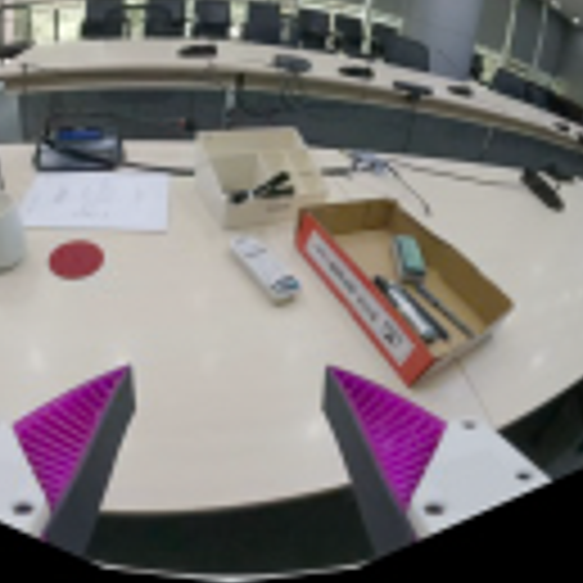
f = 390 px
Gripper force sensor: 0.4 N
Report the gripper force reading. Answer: The gripper force sensor reads 0.4 N.
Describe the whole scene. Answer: A pale table in what looks like a meeting room holds a white bin, an open cardboard box with a few items inside, a remote-like white device, a sheet of paper and a red disc. Two gripper fingers with magenta ribbed sides reach in from the bottom. Behind are another long curved table and rows of dark chairs.
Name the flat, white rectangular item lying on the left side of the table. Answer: A sheet of paper.
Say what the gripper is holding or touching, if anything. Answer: Nothing; its jaws are empty.
Guess how far the wide pale bench near (178,332) is from the lens. Use cm. Answer: 50.1 centimetres
